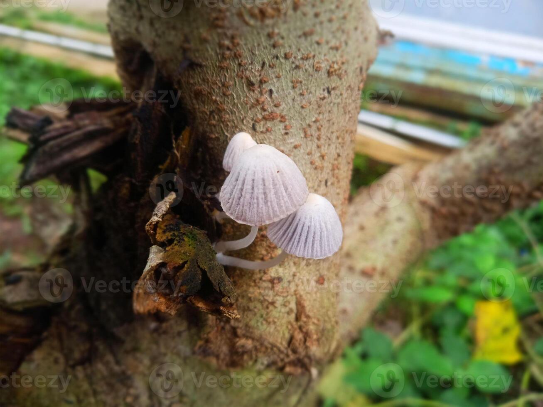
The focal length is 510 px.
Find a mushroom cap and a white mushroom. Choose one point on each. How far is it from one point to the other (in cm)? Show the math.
Mushroom cap: pixel (263, 187), depth ≈ 8.3 cm
White mushroom: pixel (300, 235), depth ≈ 8.9 cm
Gap across the image ≈ 1.0 cm
Depth gap = 8.9 − 8.3 = 0.6 cm
Distance = √(gap across the image² + depth gap²) = √(1.0² + 0.6²) = 1.2 cm
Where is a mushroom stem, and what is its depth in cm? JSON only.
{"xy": [249, 263], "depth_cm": 9.8}
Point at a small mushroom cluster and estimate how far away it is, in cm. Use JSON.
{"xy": [273, 205], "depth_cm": 8.4}
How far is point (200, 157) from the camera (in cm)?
10.2
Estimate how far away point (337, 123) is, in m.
0.10
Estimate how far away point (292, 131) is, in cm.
9.7
